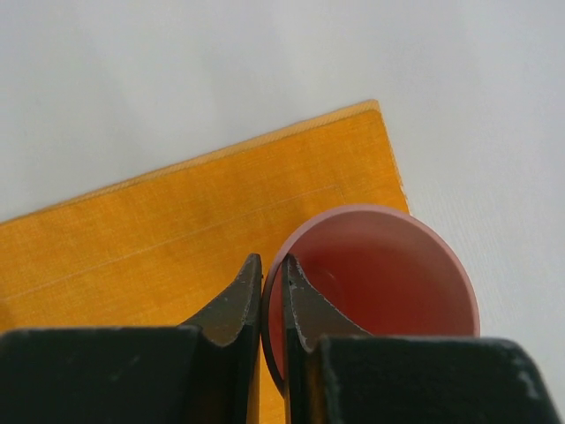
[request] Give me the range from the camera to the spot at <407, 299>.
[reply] 17.4cm
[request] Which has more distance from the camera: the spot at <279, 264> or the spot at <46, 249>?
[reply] the spot at <46, 249>
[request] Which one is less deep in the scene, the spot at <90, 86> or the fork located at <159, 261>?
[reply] I don't see the fork anywhere in the frame.
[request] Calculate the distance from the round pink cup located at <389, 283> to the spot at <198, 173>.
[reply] 14.8cm
